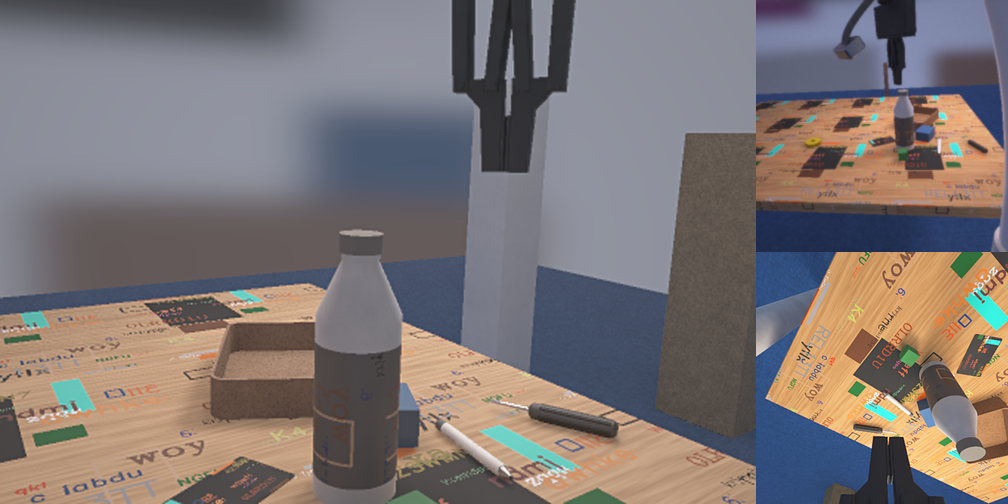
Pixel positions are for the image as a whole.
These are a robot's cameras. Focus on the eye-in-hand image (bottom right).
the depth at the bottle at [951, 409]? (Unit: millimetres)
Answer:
237 millimetres
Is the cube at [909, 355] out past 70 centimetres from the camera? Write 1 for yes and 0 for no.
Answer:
0
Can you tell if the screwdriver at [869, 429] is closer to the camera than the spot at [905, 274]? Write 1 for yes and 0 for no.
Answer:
0
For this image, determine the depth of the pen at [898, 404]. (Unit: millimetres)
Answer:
399 millimetres
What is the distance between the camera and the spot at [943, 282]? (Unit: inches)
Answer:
10.7 inches
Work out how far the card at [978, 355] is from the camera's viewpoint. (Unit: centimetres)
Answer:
33.9 centimetres
